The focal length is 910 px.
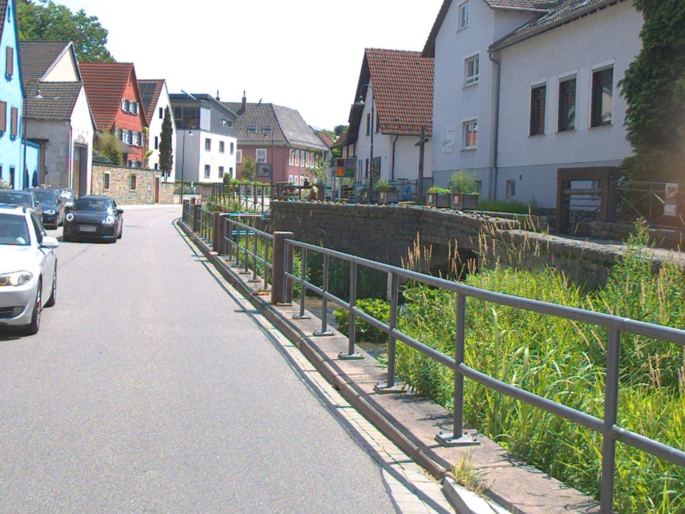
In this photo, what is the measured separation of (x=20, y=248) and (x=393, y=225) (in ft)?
38.1

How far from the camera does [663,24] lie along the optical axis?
75.8 ft

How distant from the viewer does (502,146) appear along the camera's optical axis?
37.2 meters

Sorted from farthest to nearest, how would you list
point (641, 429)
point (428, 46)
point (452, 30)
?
1. point (428, 46)
2. point (452, 30)
3. point (641, 429)

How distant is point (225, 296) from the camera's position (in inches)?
654

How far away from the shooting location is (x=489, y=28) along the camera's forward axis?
38.0 metres

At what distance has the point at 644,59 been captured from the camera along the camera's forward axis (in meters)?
23.6

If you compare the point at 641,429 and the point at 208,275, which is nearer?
the point at 641,429

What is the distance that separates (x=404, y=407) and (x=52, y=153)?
56.3 metres

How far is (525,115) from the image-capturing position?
34785mm

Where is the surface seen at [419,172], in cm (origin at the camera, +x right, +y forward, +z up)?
(440, 5241, 465)

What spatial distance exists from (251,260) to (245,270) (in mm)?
667

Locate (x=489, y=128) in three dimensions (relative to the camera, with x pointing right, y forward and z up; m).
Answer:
(6.12, 37.81, 5.10)

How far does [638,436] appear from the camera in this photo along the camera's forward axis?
4.38m

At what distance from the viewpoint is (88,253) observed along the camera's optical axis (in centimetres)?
2523

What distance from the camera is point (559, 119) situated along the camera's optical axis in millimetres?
31933

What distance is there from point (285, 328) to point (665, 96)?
15116 millimetres

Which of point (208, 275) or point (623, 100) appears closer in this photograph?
point (208, 275)

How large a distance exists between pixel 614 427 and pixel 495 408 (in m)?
2.09

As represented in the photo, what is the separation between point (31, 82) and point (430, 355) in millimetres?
59979

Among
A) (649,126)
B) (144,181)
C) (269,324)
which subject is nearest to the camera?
(269,324)

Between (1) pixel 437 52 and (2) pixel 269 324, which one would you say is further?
(1) pixel 437 52

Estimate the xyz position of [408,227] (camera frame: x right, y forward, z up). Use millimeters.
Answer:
(1567, 21468, 675)
